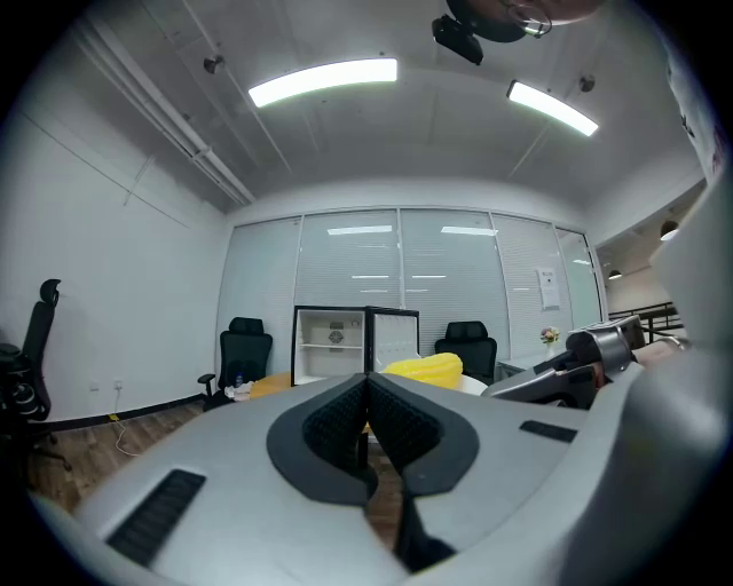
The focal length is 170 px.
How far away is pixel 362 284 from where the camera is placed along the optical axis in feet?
5.28

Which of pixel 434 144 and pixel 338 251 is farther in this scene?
pixel 434 144

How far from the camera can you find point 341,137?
195.3 centimetres

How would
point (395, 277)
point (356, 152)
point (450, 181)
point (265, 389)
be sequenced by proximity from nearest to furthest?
point (265, 389) → point (395, 277) → point (450, 181) → point (356, 152)

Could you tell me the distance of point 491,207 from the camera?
1.66m

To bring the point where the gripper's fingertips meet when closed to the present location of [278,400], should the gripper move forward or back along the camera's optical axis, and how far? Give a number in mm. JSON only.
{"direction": "back", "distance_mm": 42}

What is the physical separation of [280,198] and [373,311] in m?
2.06

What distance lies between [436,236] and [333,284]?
1.15m

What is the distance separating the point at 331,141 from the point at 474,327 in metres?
2.92

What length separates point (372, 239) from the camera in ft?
5.58

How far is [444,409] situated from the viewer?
6.1 centimetres

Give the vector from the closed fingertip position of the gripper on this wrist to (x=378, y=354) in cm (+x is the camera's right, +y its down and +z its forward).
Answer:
(5.3, 26.3, 71.8)

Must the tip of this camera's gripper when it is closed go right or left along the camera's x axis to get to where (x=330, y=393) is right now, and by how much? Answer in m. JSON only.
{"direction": "left", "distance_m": 0.026}

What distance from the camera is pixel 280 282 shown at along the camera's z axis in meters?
1.70

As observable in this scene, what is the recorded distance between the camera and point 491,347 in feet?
3.83

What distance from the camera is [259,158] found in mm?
1931

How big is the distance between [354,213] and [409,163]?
1.06 m

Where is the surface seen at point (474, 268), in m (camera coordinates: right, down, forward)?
(1.076, -0.223, 1.544)

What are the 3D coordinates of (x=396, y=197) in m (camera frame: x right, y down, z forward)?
(0.342, -1.050, 1.782)

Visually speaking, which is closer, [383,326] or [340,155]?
[383,326]

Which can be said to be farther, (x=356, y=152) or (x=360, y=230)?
(x=356, y=152)

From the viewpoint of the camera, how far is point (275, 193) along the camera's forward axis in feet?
6.50

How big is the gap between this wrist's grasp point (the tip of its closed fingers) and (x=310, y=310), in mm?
852

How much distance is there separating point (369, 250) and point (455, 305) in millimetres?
975

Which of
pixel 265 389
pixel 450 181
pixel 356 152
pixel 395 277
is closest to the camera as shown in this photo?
pixel 265 389

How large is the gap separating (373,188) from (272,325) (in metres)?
1.89

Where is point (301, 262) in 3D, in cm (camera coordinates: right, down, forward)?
(-67.0, -29.3, 171.8)
